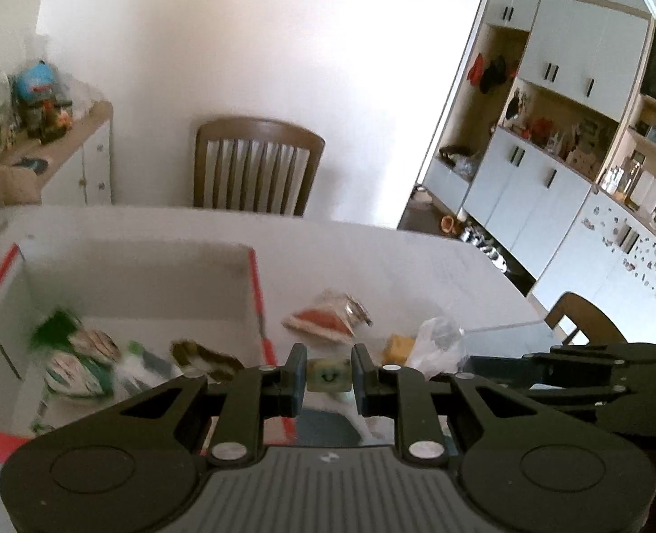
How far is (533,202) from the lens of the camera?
2014mm

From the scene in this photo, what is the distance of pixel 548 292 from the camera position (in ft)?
6.272

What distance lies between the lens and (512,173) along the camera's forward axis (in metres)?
2.169

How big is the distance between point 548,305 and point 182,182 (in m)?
2.238

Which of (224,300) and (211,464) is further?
(224,300)

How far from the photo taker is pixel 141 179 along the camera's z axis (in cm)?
107.9

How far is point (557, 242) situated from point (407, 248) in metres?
1.806

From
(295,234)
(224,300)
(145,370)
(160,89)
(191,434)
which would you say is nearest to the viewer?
(191,434)

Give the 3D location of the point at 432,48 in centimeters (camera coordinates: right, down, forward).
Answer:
(41.0, -85.8, 107.2)

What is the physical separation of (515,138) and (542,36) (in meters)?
0.898

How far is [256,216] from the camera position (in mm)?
596

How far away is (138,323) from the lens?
343 millimetres

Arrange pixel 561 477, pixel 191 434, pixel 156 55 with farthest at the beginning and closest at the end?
pixel 156 55, pixel 191 434, pixel 561 477

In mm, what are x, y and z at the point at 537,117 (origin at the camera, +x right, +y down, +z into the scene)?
(1719, -1227, 2170)

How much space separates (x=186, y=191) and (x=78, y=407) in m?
1.071

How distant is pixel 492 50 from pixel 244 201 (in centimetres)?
280.0

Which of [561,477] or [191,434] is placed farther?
[191,434]

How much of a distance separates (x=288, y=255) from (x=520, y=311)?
46.1 centimetres

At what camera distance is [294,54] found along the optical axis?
97.7 cm

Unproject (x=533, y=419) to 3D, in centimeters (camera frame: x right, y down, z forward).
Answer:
(4.7, 3.5, 6.0)

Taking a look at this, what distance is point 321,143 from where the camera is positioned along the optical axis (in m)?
1.107

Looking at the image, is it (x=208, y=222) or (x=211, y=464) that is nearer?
(x=211, y=464)

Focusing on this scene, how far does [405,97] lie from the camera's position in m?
1.194
